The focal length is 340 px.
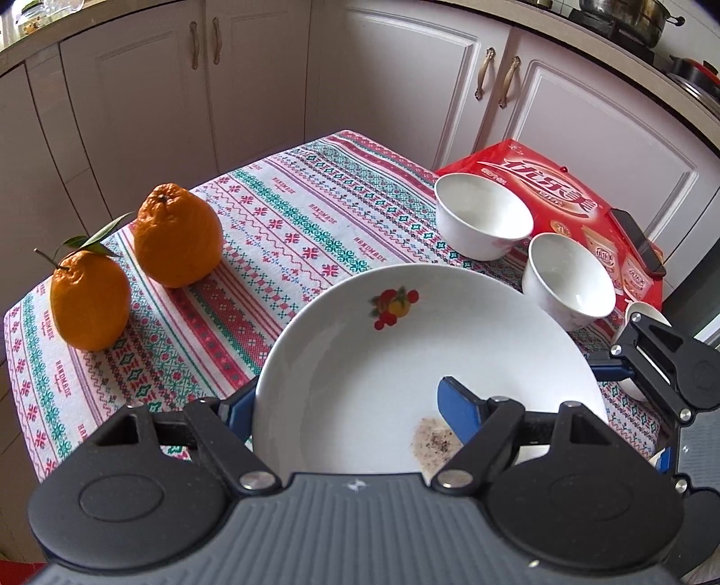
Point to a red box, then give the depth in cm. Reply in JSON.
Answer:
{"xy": [558, 189], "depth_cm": 50.6}

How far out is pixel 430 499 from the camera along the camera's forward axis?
0.181 feet

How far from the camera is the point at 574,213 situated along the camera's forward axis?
469 millimetres

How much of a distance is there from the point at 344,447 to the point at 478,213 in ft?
1.046

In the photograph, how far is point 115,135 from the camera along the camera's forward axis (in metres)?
0.604

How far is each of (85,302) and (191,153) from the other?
33.18 inches

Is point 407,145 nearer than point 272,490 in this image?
No

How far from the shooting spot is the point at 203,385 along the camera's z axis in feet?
0.750

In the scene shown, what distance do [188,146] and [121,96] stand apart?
0.934 ft

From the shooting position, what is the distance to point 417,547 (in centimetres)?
4.3

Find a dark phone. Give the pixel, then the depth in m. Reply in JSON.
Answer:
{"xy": [638, 238], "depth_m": 0.459}

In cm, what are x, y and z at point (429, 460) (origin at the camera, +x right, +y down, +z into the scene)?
(3.4, 7.4, 14.2)

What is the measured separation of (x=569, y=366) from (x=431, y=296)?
89 mm

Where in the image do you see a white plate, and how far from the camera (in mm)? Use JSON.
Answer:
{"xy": [405, 351], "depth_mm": 175}

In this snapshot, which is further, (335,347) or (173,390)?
(173,390)

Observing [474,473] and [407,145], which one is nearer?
[474,473]

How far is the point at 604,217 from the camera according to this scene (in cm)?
49.2

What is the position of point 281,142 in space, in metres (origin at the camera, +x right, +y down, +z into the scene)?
(-0.272, -0.582, 1.105)

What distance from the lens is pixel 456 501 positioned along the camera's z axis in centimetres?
5.4

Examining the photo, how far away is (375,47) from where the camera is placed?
0.744 m
